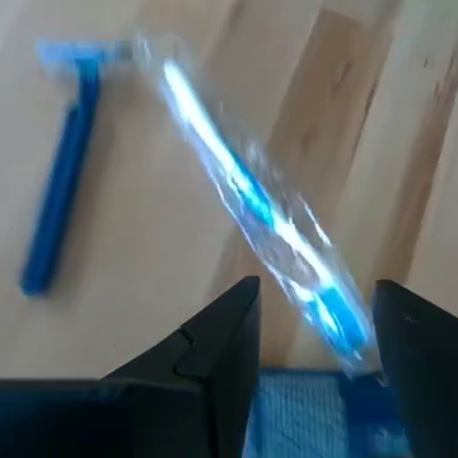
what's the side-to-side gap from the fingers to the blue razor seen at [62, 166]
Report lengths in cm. Something like 10.8 cm left.
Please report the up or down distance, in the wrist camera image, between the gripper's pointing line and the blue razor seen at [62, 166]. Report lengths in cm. Jog 2.1 cm up.
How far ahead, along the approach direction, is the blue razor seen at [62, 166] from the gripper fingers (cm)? About 8.5 cm.
